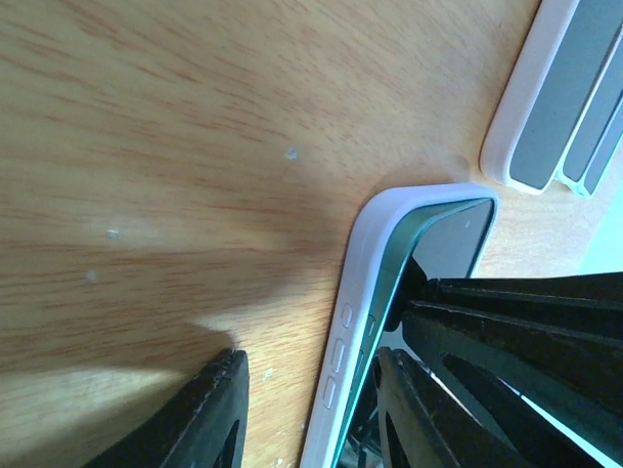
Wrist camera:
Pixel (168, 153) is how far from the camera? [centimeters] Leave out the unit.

6.4

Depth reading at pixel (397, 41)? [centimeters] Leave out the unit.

9.5

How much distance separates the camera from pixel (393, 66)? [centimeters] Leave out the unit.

9.7

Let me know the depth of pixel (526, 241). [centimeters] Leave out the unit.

27.2

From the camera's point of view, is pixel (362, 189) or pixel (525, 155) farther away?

pixel (525, 155)

